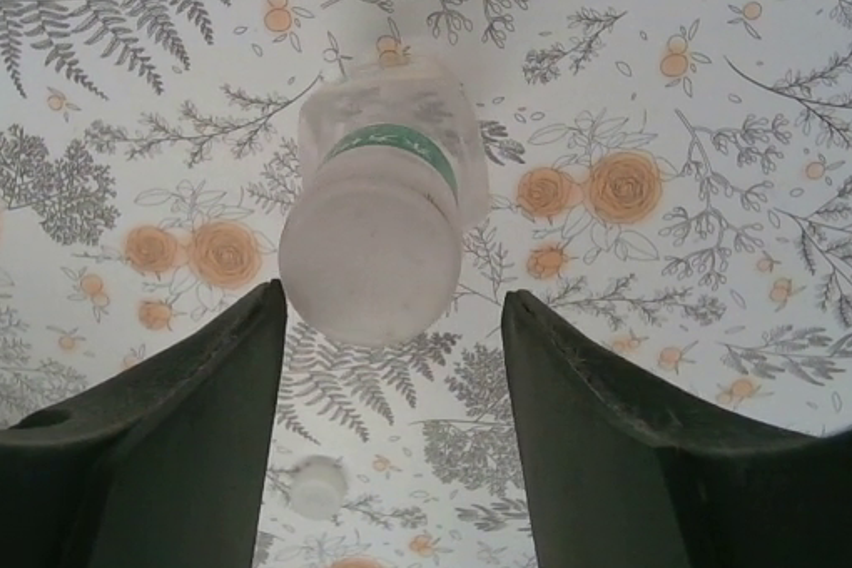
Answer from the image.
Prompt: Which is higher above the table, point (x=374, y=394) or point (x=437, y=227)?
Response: point (x=437, y=227)

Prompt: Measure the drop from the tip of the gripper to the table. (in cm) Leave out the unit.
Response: 19.7

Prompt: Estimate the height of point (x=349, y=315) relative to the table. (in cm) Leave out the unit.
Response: 19.9

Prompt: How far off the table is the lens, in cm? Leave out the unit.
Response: 33.3

